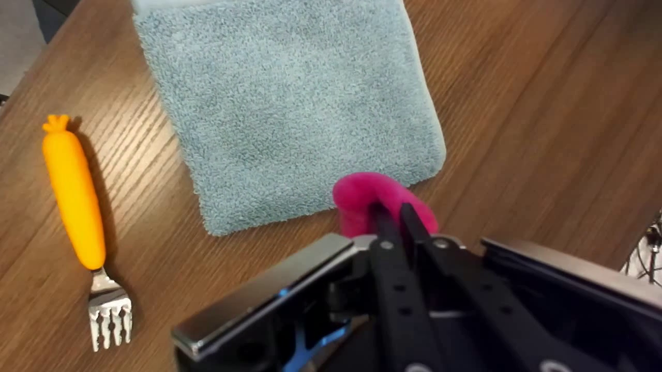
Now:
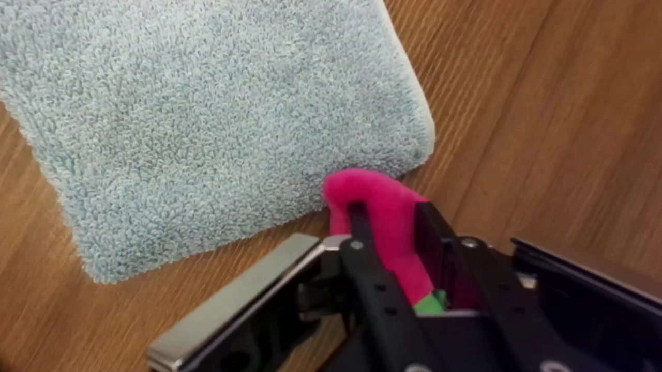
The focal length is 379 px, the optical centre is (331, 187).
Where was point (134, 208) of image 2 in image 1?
[241, 187]
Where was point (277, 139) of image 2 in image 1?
[340, 150]
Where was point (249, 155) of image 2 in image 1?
[321, 159]
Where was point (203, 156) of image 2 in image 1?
[290, 156]
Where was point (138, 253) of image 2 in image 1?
[241, 217]
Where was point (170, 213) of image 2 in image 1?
[266, 192]
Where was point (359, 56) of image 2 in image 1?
[401, 99]
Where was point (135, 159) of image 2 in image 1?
[243, 153]
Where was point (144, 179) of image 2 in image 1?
[248, 167]
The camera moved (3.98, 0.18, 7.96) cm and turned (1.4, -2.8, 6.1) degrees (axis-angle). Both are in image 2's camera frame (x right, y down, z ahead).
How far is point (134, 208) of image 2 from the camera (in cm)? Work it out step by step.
In image 1: (241, 187)
Lens distortion: small
Corrected for the turn = (241, 187) rotated by (-1.4, 2.8, -6.1) degrees = (261, 205)
Parallax in x = 261 − 134 = 127 px
Pixels from centre = 261 − 331 = -70 px
Depth = (focal length × move right − pixels from centre × move ahead) ÷ parallax = (379 × 3.98 − (-70) × 7.96) ÷ 127 = (1508.42 − (-557.2)) ÷ 127 = 2065.62 ÷ 127 = 16.3 cm
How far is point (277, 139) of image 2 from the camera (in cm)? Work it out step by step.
In image 1: (340, 150)
Lens distortion: small
Corrected for the turn = (340, 150) rotated by (-1.4, 2.8, -6.1) degrees = (355, 158)
Parallax in x = 355 − 277 = 78 px
Pixels from centre = 355 − 331 = 24 px
Depth = (focal length × move right − pixels from centre × move ahead) ÷ parallax = (379 × 3.98 − 24 × 7.96) ÷ 78 = (1508.42 − 191.04) ÷ 78 = 1317.38 ÷ 78 = 16.9 cm
